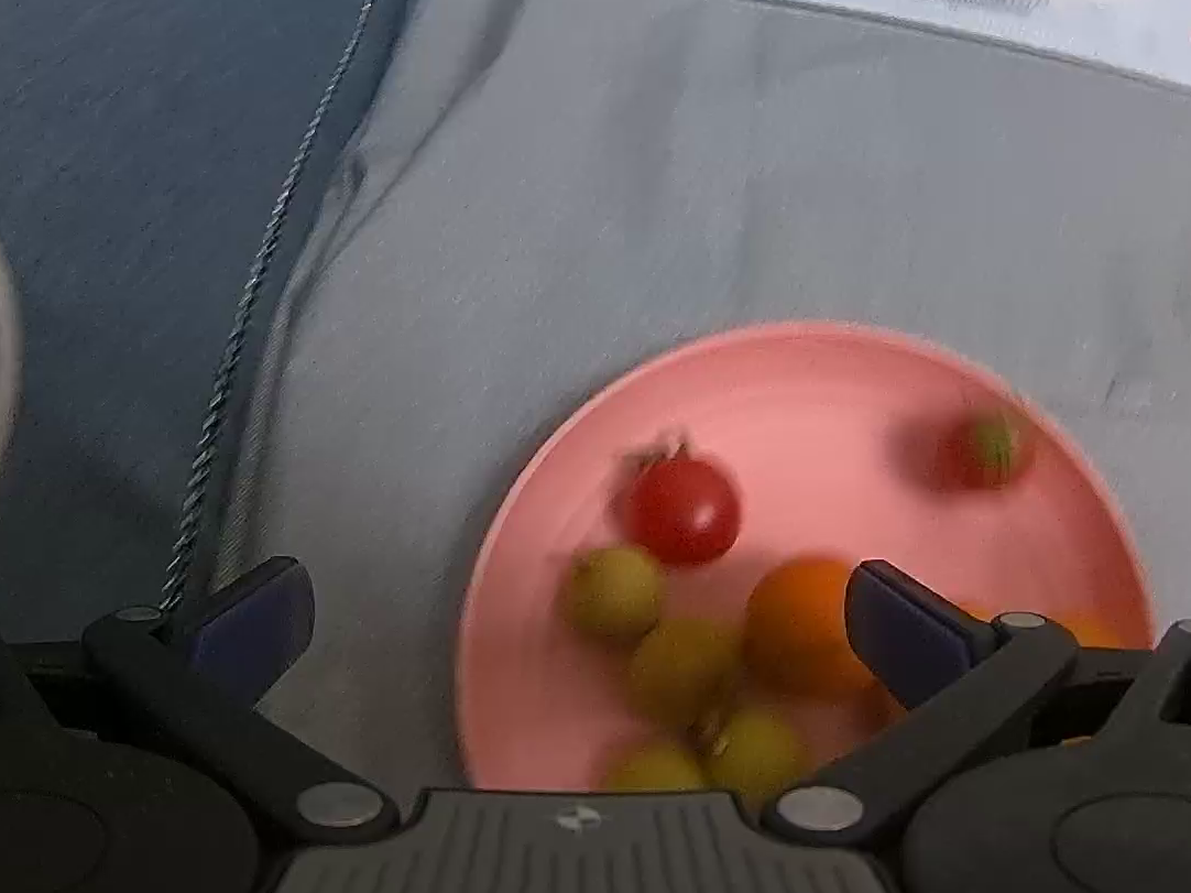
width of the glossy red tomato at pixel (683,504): 3.2 cm
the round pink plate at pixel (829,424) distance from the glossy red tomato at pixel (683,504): 5.7 cm
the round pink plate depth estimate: 24.1 cm
